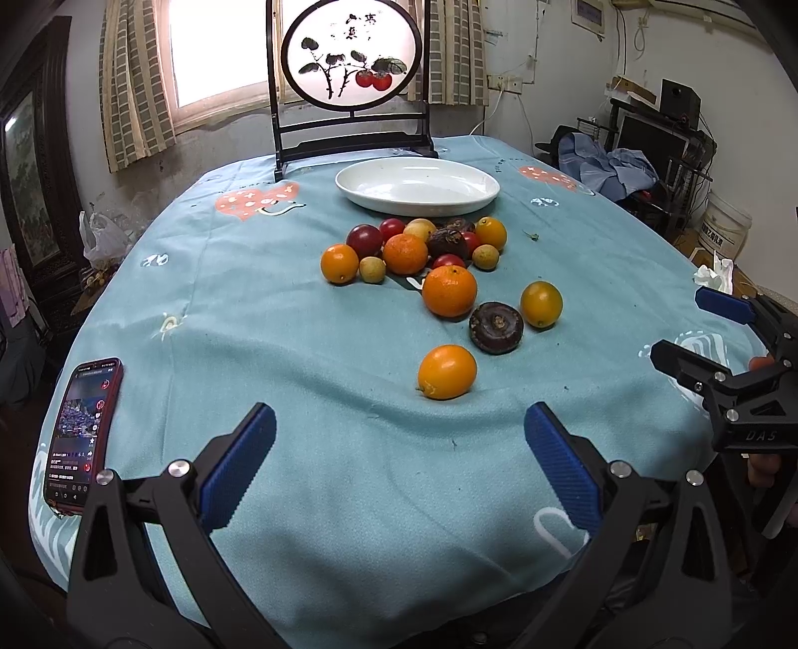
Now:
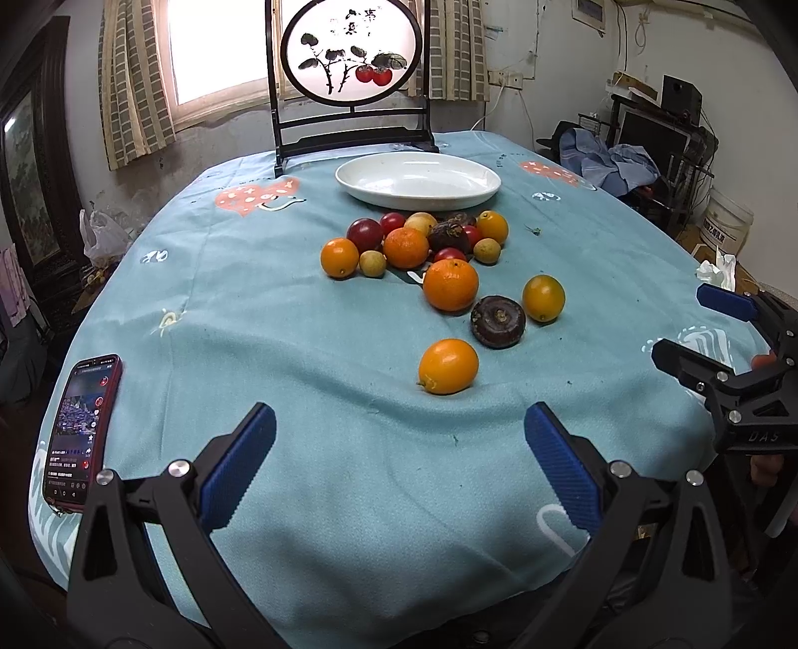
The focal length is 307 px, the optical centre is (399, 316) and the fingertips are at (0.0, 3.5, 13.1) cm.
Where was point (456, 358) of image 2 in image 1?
[455, 363]
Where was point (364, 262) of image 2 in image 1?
[364, 268]
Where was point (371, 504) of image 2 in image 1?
[372, 508]
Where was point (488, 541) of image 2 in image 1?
[486, 544]
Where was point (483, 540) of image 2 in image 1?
[480, 543]
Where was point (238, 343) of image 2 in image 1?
[239, 348]
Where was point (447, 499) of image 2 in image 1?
[445, 502]
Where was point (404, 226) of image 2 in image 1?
[404, 232]
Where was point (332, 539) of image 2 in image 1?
[333, 541]
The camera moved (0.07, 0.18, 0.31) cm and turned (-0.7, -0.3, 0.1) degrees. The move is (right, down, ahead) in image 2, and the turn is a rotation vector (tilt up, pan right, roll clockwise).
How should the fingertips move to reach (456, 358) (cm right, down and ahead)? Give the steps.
Match in image 1: (455, 363)
Lens distortion: small
Without the rotation = (455, 363) rotated by (0.7, 0.3, -0.1) degrees = (457, 359)
Parallax in x = 457 - 456 = 1 px, too small to triangulate
Depth by eye ≈ 18.3 cm
Right of the camera = (x - centre x) · depth / focal length = (456 - 399) · 18.3 / 307 = 3.4 cm
Down from the camera = (y - centre y) · depth / focal length = (358 - 316) · 18.3 / 307 = 2.5 cm
Offset = (right, down, depth) - fingertips = (3.4, 2.5, 18.3) - (0.0, 3.5, 13.1) = (3.4, -1.0, 5.2) cm
Between the fingers? no
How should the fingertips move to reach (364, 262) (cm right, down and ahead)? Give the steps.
Match in image 1: (364, 268)
Lens distortion: small
Without the rotation = (364, 268) rotated by (0.7, 0.3, -0.1) degrees = (365, 264)
Parallax in y = 264 - 262 = 2 px, too small to triangulate
Depth by eye ≈ 28.1 cm
Right of the camera = (x - centre x) · depth / focal length = (364 - 399) · 28.1 / 307 = -3.2 cm
Down from the camera = (y - centre y) · depth / focal length = (262 - 316) · 28.1 / 307 = -4.9 cm
Offset = (right, down, depth) - fingertips = (-3.2, -4.9, 28.1) - (0.0, 3.5, 13.1) = (-3.2, -8.4, 15.0) cm
Between the fingers? no
